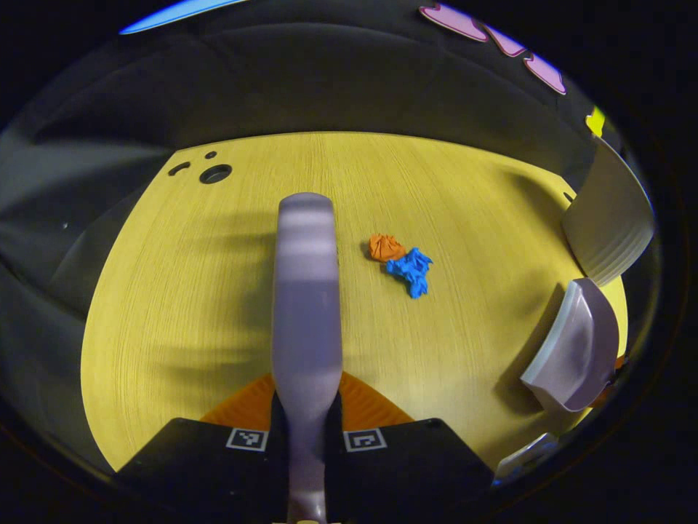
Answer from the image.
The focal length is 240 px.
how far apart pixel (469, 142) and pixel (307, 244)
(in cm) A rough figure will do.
50
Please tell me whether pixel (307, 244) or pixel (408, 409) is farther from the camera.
pixel (408, 409)
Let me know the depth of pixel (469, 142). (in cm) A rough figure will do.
40
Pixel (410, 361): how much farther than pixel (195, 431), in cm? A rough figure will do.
13
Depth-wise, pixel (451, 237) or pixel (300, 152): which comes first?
pixel (451, 237)
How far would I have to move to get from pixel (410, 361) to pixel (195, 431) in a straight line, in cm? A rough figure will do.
17
